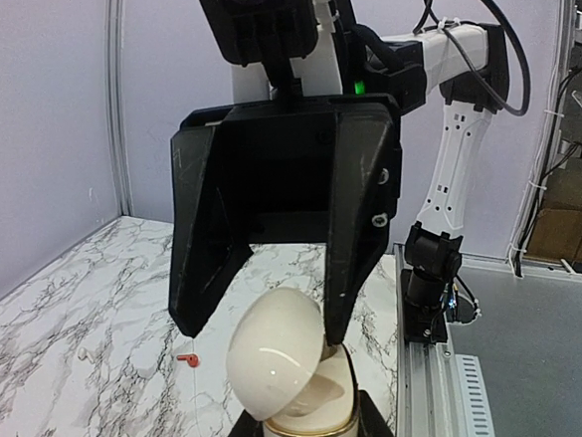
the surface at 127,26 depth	27.3 in
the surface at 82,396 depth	13.0 in
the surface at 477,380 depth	14.8 in
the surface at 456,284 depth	23.2 in
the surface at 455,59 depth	11.6 in
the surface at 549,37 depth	18.4 in
